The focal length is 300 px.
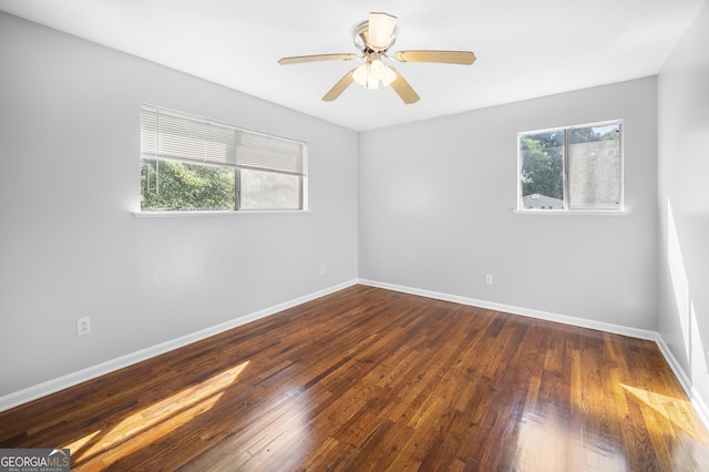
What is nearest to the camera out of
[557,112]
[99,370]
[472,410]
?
[472,410]

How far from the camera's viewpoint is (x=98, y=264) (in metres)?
2.30

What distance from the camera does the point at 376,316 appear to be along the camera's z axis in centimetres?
357

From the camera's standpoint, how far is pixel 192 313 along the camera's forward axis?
2.89 metres

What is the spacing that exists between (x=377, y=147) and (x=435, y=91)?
5.39 feet

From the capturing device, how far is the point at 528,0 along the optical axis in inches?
71.5

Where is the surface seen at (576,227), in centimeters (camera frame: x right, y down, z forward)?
(236, -9, 323)

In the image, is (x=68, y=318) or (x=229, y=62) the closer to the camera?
(x=68, y=318)

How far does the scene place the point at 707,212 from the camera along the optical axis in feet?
5.84

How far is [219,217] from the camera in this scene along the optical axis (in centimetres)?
310

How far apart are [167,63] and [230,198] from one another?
4.24 feet

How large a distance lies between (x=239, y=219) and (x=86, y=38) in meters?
1.81

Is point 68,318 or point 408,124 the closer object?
point 68,318

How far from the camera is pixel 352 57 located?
199 cm

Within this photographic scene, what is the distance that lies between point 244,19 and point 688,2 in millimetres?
2760

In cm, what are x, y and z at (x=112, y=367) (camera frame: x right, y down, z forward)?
(-188, 102, 237)

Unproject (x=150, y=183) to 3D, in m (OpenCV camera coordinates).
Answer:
(-1.76, -0.45, 2.62)

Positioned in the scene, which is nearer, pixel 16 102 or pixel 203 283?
pixel 16 102

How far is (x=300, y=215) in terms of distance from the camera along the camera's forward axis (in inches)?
158

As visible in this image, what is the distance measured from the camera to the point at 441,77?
286 cm

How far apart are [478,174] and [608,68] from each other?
1.52m

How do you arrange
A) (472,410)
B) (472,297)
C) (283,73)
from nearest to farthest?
1. (472,410)
2. (283,73)
3. (472,297)

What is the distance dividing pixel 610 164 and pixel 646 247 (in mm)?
879
